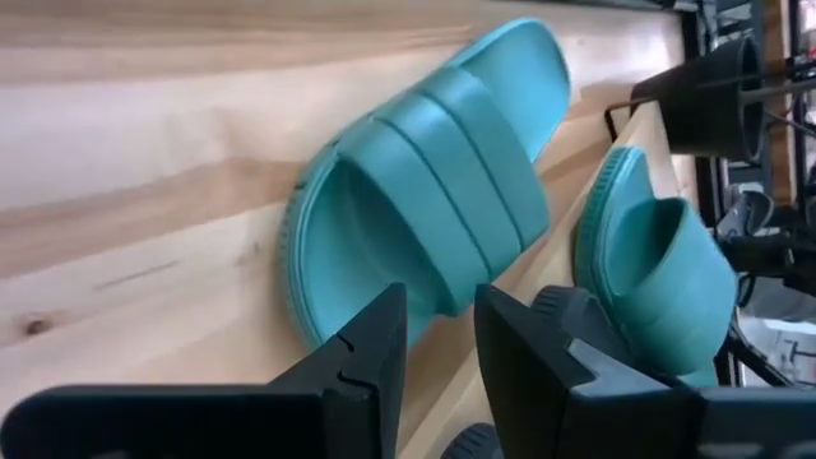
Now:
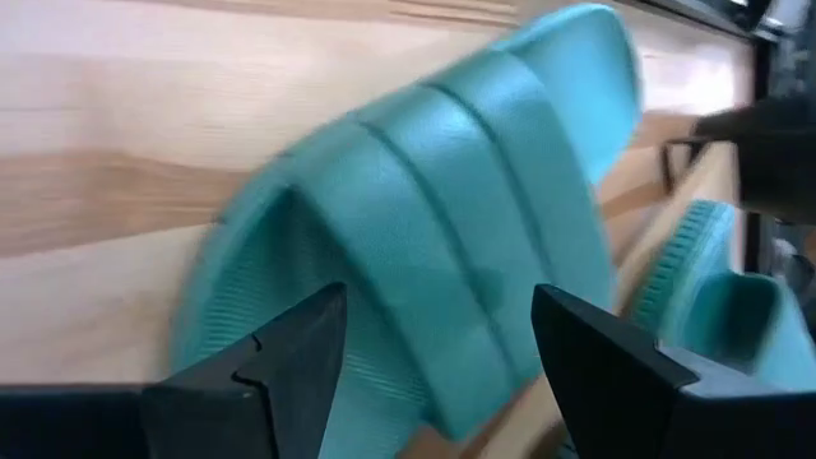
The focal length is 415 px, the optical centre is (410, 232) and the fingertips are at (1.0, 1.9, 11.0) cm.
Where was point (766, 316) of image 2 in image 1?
[678, 223]
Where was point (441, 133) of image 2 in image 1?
[427, 121]
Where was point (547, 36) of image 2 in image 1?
[488, 48]
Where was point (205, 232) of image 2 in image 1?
[295, 198]
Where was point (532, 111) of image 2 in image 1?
[478, 104]
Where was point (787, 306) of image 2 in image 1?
[691, 214]
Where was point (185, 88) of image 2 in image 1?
[278, 115]
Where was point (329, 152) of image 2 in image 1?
[361, 137]
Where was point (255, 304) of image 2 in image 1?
[327, 237]
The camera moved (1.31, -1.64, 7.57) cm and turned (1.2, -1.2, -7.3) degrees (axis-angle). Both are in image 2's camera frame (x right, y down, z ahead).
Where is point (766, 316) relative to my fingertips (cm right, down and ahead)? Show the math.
Same point in image 1: (678, 223)
Lens distortion: small
Corrected for the turn = (678, 223) rotated by (-1.2, 1.2, 7.3) degrees = (689, 267)
Parallax in x = 689 − 766 = -77 px
Pixels from centre = 689 − 410 = 279 px
Depth = (focal length × move right − pixels from centre × move ahead) / parallax = (415 × 1.31 − 279 × 7.57) / (-77) = (543.65 − 2112.03) / (-77) = -1568.38 / (-77) = 20.4 cm
Right of the camera ≈ 17.8 cm
Down from the camera ≈ 4.2 cm
Offset = (right, down, depth) − fingertips = (17.8, 4.2, 20.4) − (1.0, 1.9, 11.0) = (16.8, 2.3, 9.4) cm
Is that point where the fingertips would close? no
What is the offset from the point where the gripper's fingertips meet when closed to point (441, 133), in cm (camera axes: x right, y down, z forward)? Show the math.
Same point in image 1: (427, 121)
Lens distortion: small
Corrected for the turn = (427, 121) rotated by (-1.2, 1.2, 7.3) degrees = (449, 134)
Parallax in x = 449 − 441 = 8 px, too small to triangulate
Estimated depth ≈ 10.4 cm
Right of the camera = (x − centre x) × depth / focal length = (441 − 410) × 10.4 / 415 = 0.8 cm
Down from the camera = (y − centre y) × depth / focal length = (133 − 232) × 10.4 / 415 = -2.5 cm
Offset = (right, down, depth) − fingertips = (0.8, -2.5, 10.4) − (1.0, 1.9, 11.0) = (-0.2, -4.4, -0.6) cm
Is that point where the fingertips would close? no
